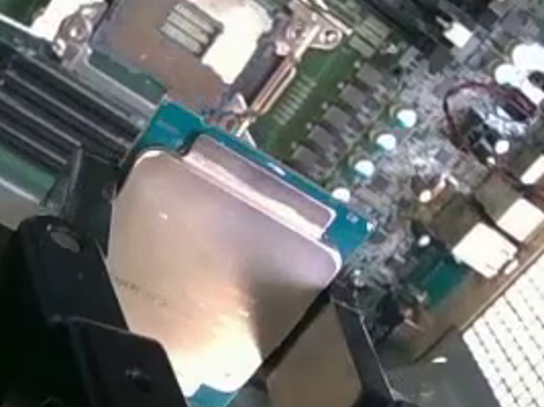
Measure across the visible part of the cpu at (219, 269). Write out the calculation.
True span ≈ 4.2 cm
Endpoints: (112, 196), (297, 323)
Span in pixels = √((297 − 112)² + (323 − 196)²) = 224 px
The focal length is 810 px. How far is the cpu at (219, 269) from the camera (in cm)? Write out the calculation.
Distance = focal length × true span / span in pixels = 810 × 4.2 / 224 = 15.2 cm
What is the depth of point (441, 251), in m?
0.361
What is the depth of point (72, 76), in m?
0.318
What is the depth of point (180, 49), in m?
0.313
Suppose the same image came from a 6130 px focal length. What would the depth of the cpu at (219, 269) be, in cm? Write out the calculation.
Distance = focal length × true span / span in pixels = 6130 × 4.2 / 224 = 114.9 cm
